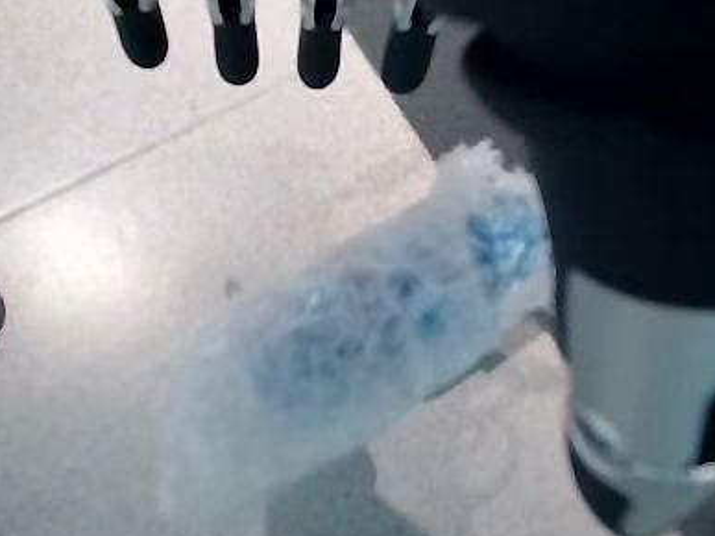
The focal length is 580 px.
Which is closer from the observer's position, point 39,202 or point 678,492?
point 678,492

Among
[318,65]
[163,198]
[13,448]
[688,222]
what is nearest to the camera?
[688,222]

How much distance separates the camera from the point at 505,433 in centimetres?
50.8

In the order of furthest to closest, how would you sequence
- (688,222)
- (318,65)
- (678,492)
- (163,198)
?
(163,198) → (318,65) → (678,492) → (688,222)

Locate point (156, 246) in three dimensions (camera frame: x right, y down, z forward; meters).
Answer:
(-0.164, -0.018, 0.457)

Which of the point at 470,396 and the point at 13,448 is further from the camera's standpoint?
the point at 470,396

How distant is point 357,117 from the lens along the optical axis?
0.539 m

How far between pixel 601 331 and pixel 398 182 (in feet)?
1.518

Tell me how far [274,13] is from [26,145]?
0.830ft

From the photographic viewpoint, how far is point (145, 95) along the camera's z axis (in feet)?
1.603

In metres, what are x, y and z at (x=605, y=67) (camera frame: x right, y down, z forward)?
(0.025, -0.021, 0.063)

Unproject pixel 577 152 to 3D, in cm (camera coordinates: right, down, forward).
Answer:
(2.5, -1.3, 6.9)

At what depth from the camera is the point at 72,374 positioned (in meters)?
0.416

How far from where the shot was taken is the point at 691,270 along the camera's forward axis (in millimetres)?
70

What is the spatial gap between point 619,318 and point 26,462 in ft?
1.424

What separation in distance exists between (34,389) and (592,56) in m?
0.445

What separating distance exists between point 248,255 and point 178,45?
0.206 meters

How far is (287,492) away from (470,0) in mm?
427

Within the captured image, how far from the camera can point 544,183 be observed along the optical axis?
0.077 m

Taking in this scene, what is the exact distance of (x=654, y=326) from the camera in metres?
0.076

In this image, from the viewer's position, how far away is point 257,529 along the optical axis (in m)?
0.426

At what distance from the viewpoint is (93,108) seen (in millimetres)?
474

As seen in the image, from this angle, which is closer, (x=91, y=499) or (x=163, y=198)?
(x=91, y=499)
